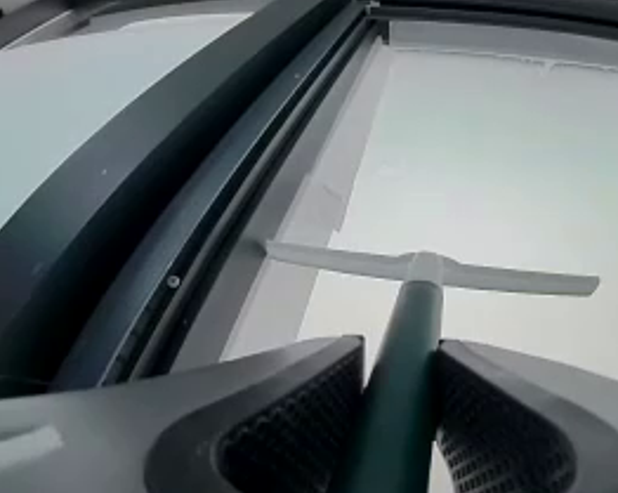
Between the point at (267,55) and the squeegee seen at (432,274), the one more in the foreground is the squeegee seen at (432,274).
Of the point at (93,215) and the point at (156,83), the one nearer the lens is the point at (93,215).
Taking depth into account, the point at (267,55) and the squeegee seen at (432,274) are 0.26m apart.
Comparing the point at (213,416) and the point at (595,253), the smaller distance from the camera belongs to the point at (213,416).
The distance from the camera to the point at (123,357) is 0.17m.
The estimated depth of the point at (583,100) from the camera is 0.35m.
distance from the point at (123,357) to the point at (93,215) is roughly 0.07m
